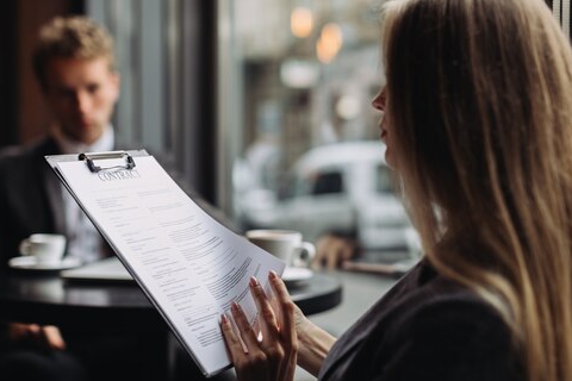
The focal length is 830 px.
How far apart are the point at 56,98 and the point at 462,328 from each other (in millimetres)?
1841

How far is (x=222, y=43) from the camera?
3.30 m

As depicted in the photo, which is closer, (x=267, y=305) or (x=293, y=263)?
(x=267, y=305)

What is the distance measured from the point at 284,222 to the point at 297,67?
187 inches

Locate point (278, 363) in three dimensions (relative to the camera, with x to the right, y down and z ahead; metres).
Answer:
(-0.01, 0.22, 1.05)

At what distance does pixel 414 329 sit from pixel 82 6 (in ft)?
11.8

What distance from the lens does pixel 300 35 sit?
39.7 ft

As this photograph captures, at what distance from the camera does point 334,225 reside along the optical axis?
20.5 feet

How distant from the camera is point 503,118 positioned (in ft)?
2.79

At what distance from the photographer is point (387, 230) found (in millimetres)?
4127

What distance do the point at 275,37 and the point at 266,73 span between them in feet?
4.10

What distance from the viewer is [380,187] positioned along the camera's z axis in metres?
6.30

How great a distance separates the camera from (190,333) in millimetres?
1027

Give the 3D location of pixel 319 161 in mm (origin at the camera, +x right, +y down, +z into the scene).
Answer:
(325, -279, 7888)

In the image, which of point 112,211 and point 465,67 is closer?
point 465,67

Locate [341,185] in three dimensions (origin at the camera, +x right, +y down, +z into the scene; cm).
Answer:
(46, -4, 684)

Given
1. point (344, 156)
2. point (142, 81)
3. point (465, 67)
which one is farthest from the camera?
point (344, 156)

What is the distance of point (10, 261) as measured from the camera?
2117mm

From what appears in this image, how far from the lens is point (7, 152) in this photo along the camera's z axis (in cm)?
237

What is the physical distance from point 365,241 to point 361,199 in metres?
2.29

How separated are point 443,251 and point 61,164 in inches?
20.1

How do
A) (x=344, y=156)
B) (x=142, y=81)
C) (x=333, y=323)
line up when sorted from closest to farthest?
1. (x=333, y=323)
2. (x=142, y=81)
3. (x=344, y=156)

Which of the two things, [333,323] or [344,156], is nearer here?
[333,323]
